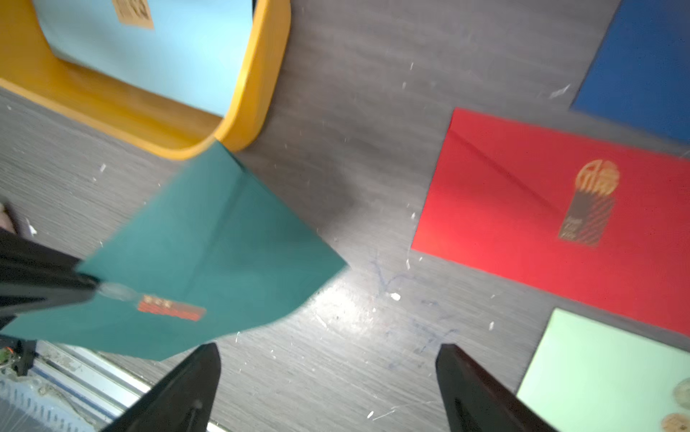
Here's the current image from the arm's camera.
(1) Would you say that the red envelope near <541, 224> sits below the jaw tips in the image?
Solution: No.
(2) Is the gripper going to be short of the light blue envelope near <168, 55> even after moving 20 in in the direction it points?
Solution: no
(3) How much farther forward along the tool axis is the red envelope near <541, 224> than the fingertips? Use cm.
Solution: 10.2 cm forward.
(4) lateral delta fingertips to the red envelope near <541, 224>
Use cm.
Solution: About 15.6 cm to the right, I think.
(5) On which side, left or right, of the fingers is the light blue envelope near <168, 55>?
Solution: The light blue envelope near <168, 55>? left.
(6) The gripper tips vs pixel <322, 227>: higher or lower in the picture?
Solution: The gripper tips are lower in the picture.
